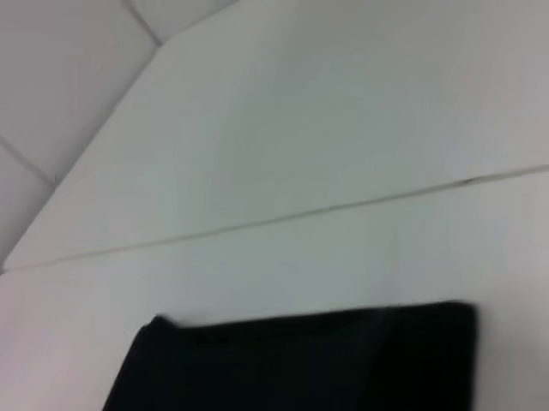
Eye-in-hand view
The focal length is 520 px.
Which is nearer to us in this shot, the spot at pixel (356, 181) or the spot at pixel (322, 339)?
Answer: the spot at pixel (322, 339)
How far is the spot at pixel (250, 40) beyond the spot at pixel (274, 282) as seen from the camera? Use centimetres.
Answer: 42.5 cm
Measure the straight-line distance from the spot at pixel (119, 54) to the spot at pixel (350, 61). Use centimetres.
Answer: 59.4 cm
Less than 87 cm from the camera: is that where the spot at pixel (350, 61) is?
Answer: yep
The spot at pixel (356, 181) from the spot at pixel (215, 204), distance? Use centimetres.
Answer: 17.1 cm
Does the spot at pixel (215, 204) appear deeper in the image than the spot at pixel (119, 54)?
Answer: nope
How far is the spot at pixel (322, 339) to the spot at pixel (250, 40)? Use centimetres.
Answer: 61.7 cm
